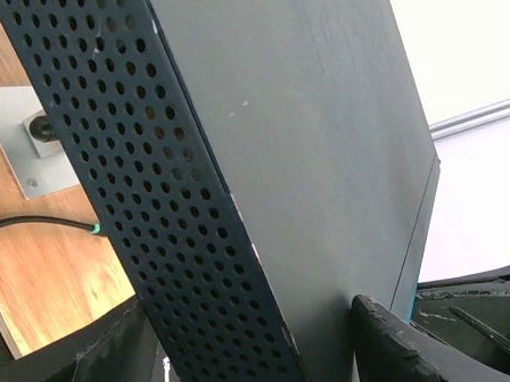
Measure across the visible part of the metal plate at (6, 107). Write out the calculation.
Physical span ≈ 9.9 cm
Opposite edges: (1, 88), (53, 192)
Span in the image = √((53 - 1)² + (192 - 88)²) = 116 px
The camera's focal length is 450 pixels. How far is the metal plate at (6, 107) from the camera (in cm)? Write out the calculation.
Distance from the camera = focal length × physical span / span in the image = 450 × 9.9 / 116 = 38.4 cm
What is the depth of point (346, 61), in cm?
22.2
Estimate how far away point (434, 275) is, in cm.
90.0
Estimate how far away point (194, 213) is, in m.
0.107
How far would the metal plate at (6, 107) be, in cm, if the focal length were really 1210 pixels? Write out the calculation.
Distance from the camera = focal length × physical span / span in the image = 1210 × 9.9 / 116 = 103.3 cm
